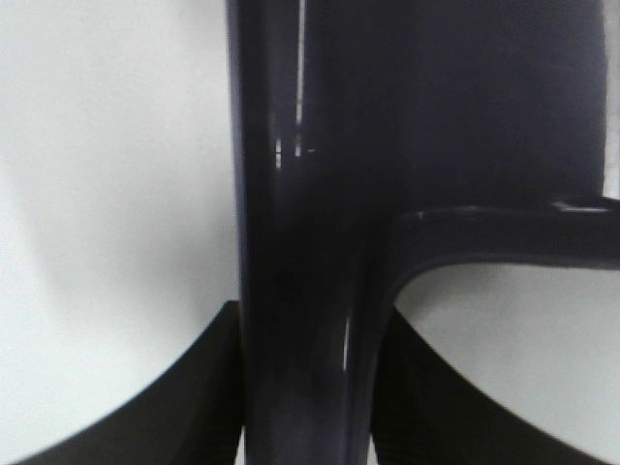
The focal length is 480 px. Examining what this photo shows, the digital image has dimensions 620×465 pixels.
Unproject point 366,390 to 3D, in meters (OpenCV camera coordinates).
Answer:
(0.014, 0.044, 0.117)

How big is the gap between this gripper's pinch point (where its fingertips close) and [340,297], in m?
0.01

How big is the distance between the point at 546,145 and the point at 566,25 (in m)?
0.03

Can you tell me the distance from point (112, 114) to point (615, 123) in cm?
11.6

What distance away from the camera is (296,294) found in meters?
0.12

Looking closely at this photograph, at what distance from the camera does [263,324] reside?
0.411 feet

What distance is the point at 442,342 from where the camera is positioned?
0.13m

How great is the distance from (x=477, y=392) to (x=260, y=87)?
2.96 inches

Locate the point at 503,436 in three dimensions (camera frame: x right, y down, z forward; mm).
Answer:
(27, 31, 66)

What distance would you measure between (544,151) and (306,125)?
5.5cm

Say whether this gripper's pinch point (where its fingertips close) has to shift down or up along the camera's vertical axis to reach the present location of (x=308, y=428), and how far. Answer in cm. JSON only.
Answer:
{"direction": "down", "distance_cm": 2.8}

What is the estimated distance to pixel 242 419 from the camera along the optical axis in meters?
0.11

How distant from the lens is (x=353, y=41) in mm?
104

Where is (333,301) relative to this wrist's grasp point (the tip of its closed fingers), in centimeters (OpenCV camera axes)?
(0.7, -0.8, 0.3)

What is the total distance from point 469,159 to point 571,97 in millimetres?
25

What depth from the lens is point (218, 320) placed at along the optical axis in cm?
10.4

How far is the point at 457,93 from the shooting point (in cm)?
10.8

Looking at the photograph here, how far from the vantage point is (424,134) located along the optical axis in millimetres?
111

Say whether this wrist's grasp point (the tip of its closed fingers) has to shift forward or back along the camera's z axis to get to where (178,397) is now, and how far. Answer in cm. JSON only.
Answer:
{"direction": "back", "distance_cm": 4.5}

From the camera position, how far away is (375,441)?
109mm

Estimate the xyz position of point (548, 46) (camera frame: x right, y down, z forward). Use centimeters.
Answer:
(5.1, -3.5, 10.3)

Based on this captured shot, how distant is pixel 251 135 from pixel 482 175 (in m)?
0.06
